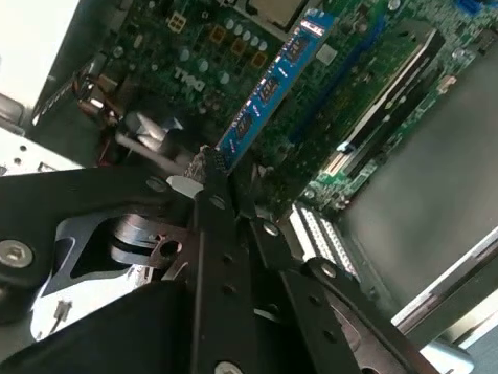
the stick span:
63 millimeters
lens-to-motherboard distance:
306 millimeters
